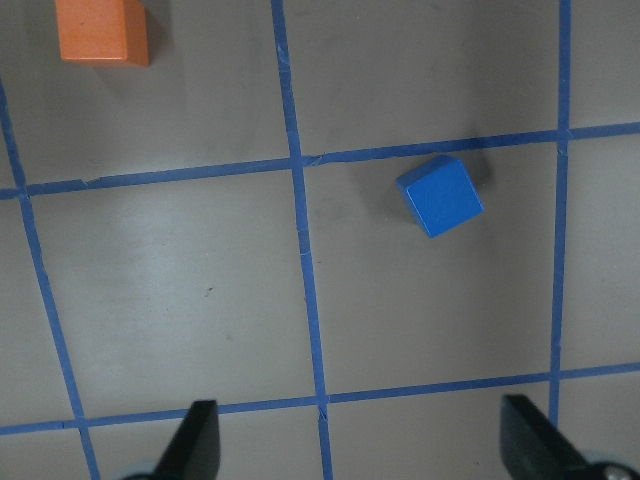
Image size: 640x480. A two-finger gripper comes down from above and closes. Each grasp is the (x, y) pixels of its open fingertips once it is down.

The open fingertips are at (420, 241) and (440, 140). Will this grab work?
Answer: Yes

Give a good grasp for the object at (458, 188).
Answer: [[396, 213], [473, 173]]

